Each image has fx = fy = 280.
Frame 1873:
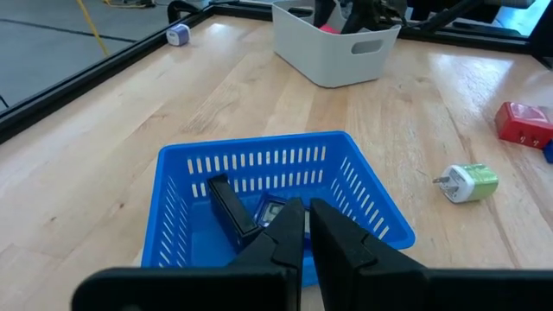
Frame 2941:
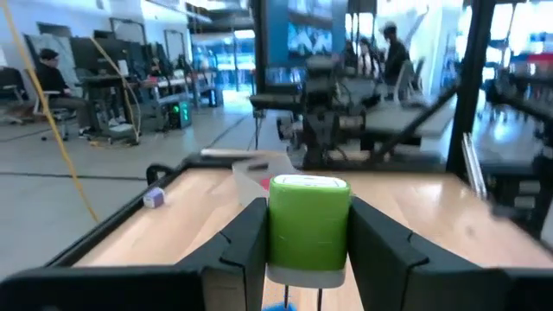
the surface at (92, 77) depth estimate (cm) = 379.0
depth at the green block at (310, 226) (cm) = 8.9
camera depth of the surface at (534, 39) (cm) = 383.2
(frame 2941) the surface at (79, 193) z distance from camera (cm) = 258.8
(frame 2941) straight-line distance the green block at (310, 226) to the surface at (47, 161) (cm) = 442.8
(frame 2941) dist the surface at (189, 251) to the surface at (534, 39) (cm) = 530.6
